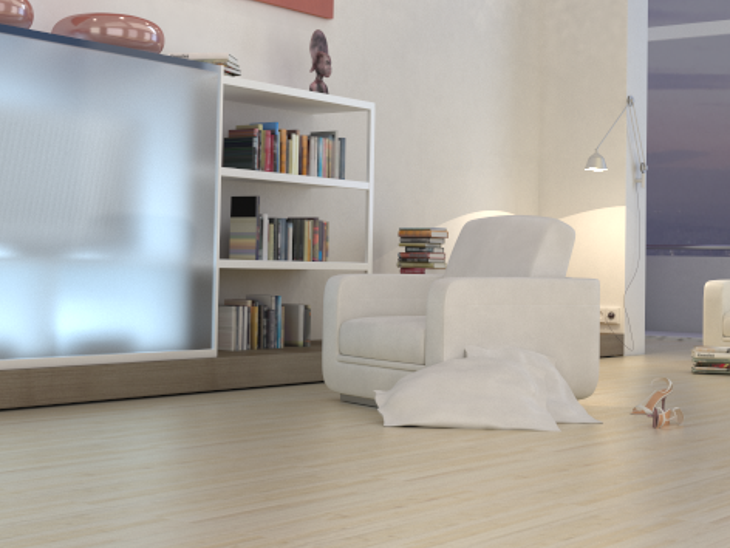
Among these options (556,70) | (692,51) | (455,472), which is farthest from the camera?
(692,51)

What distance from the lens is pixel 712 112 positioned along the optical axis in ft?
54.6

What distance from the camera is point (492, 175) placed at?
9933mm

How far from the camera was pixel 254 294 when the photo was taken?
24.5 feet

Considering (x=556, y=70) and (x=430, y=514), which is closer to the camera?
(x=430, y=514)

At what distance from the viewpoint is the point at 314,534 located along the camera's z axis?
10.3 ft

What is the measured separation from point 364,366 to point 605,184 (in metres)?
4.61

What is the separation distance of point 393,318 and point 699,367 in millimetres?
3140

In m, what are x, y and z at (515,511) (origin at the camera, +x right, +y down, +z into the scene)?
(0.38, 0.60, 3.54)

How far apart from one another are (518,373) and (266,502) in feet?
6.98

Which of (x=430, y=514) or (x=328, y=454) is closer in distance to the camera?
(x=430, y=514)

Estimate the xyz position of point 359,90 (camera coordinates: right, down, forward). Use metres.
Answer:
(-0.03, -1.15, 8.59)

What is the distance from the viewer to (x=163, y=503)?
3.49m

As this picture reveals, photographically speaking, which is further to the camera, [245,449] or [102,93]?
[102,93]

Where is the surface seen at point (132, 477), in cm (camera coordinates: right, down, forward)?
(-66, 58, 389)

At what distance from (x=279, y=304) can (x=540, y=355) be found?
1944 millimetres

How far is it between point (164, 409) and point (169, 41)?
7.68ft

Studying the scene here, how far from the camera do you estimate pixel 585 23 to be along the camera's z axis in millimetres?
10265

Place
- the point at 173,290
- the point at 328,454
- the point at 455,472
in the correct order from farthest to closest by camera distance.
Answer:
the point at 173,290, the point at 328,454, the point at 455,472

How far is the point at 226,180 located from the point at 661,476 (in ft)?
12.8

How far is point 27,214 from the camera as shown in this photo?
5554 millimetres

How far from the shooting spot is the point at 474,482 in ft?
13.1

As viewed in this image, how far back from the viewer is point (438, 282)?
5.65 m
